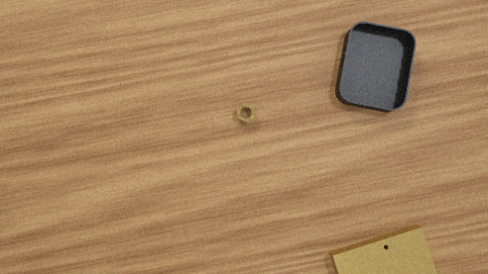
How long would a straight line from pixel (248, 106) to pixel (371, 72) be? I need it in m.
0.141
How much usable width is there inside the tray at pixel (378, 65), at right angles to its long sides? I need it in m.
0.068
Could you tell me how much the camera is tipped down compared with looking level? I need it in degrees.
87
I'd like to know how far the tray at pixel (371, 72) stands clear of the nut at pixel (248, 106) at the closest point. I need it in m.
0.091
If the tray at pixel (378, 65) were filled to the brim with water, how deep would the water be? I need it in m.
0.018
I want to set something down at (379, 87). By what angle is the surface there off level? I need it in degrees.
0
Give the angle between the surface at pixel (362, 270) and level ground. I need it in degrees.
0
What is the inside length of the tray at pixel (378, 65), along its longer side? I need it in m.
0.085
